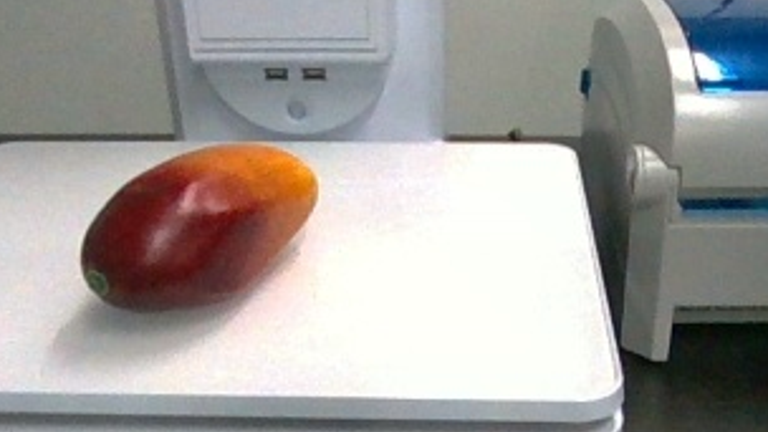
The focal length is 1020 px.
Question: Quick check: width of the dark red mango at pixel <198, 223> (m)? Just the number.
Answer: 0.063

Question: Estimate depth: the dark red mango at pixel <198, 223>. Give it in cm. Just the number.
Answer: 40.1

